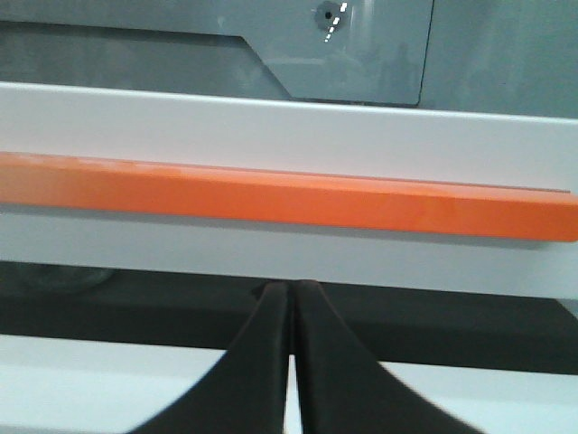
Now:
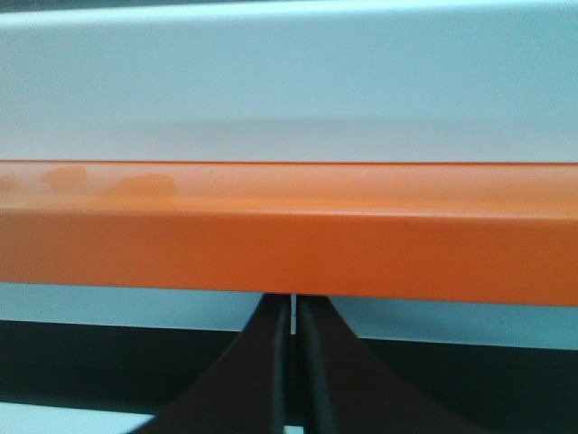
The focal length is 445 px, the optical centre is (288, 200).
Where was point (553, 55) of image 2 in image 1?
[326, 129]
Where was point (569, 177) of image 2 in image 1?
[338, 178]
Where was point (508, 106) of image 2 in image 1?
[314, 148]
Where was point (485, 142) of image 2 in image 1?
[307, 163]
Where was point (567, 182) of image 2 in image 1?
[337, 178]
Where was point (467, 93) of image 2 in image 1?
[298, 141]
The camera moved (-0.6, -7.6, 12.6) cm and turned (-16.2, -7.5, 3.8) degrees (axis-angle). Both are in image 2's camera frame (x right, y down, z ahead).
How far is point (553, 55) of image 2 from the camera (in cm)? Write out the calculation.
Match in image 1: (326, 129)
Lens distortion: small
Without the rotation = (326, 129) rotated by (16.2, 7.5, -3.8) degrees = (383, -18)
Shift in x = 383 - 553 = -170 px
Pixels from centre = 383 - 288 = 95 px
Depth = (focal length * move right - pixels from centre * move ahead) / shift = (445 * (-0.6) - 95 * 12.6) / (-170) = (-267 - 1197) / (-170) = -1464 / (-170) = 8.6 cm
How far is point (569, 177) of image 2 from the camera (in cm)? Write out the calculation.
Match in image 1: (338, 178)
Lens distortion: small
Without the rotation = (338, 178) rotated by (16.2, 7.5, -3.8) degrees = (397, 38)
Shift in x = 397 - 569 = -172 px
Pixels from centre = 397 - 288 = 109 px
Depth = (focal length * move right - pixels from centre * move ahead) / shift = (445 * (-0.6) - 109 * 12.6) / (-172) = (-267 - 1373.4) / (-172) = -1640.4 / (-172) = 9.5 cm
